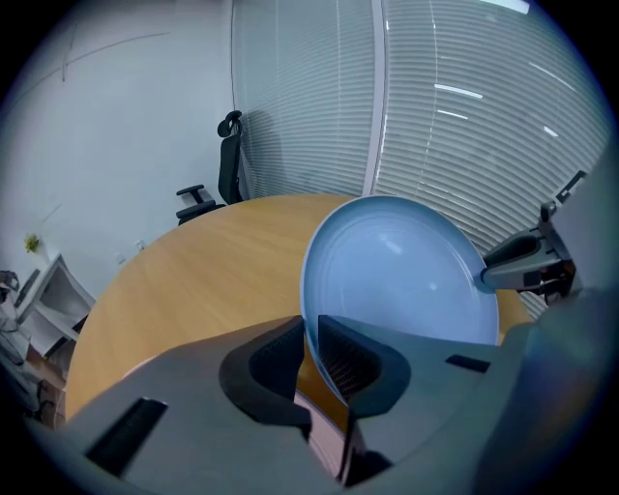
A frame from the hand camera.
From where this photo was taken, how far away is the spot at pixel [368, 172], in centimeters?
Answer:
That's 49.3 centimeters.
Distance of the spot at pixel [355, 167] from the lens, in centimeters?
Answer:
Roughly 54.5 centimeters.
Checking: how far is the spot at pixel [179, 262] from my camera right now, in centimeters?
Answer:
About 25.0 centimeters from the camera.
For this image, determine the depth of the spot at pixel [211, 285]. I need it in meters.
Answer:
I'd estimate 0.213 meters.
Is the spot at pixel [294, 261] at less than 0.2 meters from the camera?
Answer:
No.
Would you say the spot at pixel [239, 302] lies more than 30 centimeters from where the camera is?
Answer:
No.
